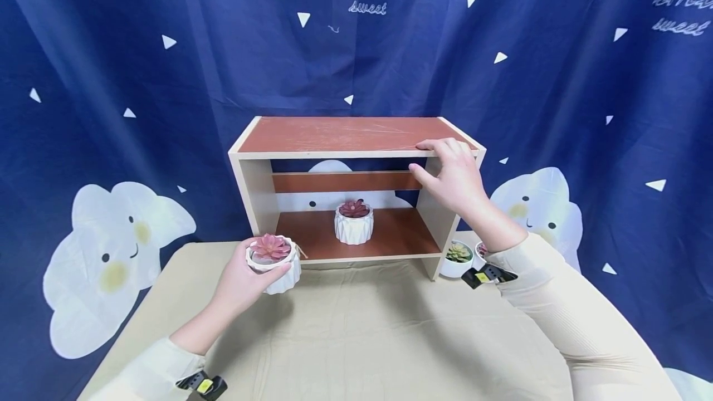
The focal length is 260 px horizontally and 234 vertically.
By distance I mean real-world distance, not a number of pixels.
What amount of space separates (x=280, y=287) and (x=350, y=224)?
0.651 feet

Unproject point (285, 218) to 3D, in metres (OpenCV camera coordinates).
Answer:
(-0.194, 0.054, 0.685)

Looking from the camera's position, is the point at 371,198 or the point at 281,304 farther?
the point at 371,198

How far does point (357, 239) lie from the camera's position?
59.1 cm

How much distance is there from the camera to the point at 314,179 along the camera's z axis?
2.117ft

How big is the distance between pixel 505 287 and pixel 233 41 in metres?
0.62

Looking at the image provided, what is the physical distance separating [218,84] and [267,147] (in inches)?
8.32

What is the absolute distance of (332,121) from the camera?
0.54 meters

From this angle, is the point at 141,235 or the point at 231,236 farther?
the point at 231,236

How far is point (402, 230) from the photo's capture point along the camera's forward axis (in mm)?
659

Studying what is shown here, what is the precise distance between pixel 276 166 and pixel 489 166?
547 mm

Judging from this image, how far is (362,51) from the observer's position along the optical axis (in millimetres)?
516

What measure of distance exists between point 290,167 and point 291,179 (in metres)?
0.03

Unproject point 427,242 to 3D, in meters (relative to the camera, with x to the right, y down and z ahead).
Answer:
(0.161, 0.113, 0.617)

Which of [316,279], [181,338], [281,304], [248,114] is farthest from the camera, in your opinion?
[316,279]

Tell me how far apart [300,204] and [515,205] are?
643 millimetres

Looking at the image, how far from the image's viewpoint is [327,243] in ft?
2.02

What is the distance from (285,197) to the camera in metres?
0.72

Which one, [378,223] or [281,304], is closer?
[281,304]

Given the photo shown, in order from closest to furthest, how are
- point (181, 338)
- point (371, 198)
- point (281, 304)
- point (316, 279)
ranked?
point (181, 338)
point (281, 304)
point (316, 279)
point (371, 198)

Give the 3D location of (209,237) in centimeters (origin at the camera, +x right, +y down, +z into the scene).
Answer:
(-42.2, 11.8, 73.7)

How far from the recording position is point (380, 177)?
647 mm

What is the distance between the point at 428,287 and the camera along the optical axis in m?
0.65
